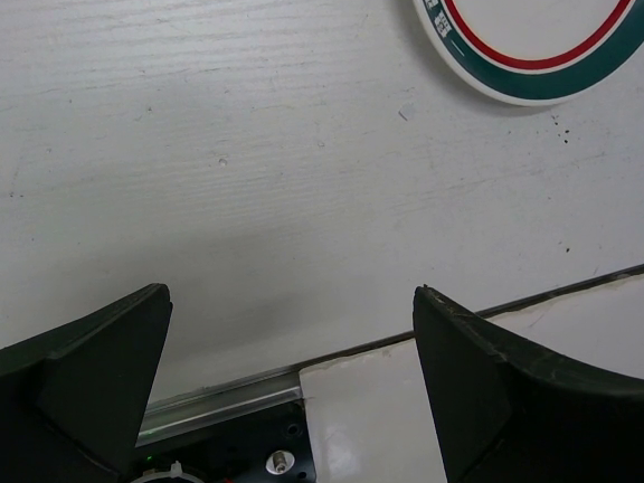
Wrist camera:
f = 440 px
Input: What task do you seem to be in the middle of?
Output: Unclear; possibly reaching over a table
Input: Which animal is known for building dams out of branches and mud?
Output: The beaver
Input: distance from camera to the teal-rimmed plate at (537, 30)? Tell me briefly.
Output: 10.1 inches.
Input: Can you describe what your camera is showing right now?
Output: My two dark gripper fingers are over a scuffed white surface, with part of a round white item with green and red bands at the top right and some dark hardware at the bottom.
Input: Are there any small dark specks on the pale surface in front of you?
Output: Yes, a few.
